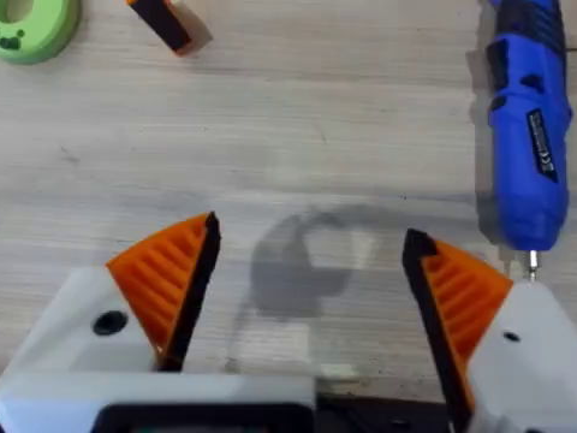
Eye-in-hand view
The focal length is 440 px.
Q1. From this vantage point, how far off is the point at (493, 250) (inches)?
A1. Somewhere near 13.0 inches.

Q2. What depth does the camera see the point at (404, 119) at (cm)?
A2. 33.6 centimetres from the camera.

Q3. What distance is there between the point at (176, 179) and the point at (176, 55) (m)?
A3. They're about 0.099 metres apart.

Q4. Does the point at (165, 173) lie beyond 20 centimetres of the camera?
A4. Yep.

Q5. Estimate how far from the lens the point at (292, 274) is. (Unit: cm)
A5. 34.4 centimetres or so.

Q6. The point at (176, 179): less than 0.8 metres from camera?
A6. Yep.

